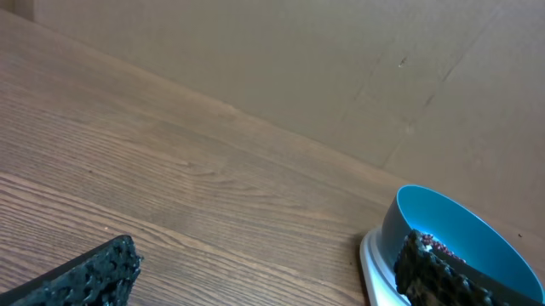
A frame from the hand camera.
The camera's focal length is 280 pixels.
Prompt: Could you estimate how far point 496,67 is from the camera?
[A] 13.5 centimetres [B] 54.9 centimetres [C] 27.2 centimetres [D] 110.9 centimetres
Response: B

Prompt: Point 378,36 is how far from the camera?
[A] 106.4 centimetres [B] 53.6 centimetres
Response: B

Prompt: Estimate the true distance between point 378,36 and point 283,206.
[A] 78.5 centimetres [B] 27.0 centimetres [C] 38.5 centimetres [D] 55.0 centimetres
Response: C

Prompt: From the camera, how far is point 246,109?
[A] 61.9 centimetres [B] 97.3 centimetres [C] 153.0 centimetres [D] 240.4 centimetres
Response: A

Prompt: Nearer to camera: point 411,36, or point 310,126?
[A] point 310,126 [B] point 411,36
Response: B

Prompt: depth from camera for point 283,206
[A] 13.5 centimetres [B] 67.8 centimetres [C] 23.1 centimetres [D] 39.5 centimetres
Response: D

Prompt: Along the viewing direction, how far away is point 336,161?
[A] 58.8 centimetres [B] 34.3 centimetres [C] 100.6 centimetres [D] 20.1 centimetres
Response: A

